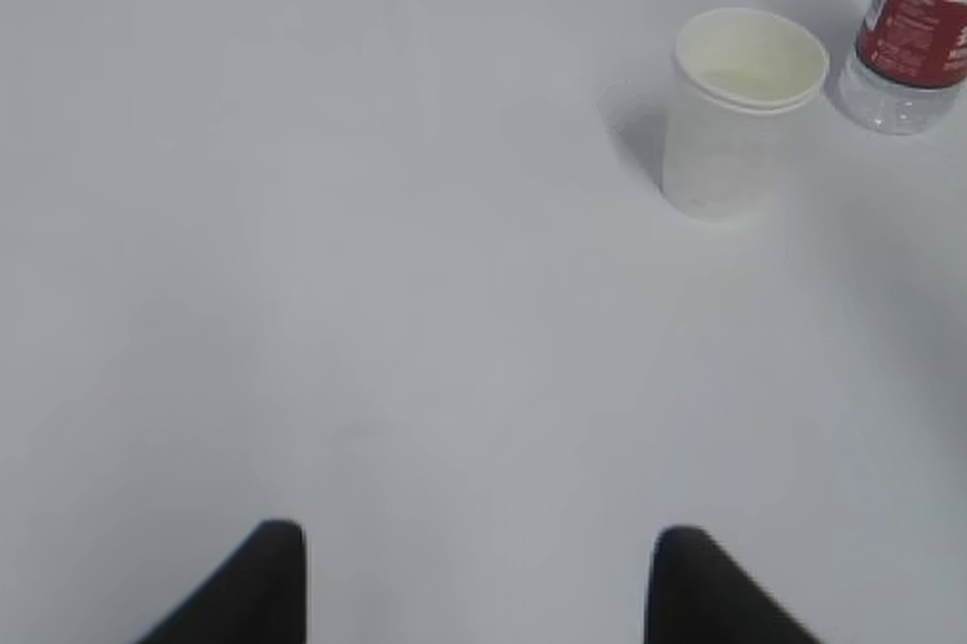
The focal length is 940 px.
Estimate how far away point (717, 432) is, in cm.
40.3
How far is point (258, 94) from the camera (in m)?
0.554
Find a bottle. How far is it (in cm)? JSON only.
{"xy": [931, 12], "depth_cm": 47.4}
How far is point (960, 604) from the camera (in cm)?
35.4
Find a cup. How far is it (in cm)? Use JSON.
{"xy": [736, 111], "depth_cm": 42.2}
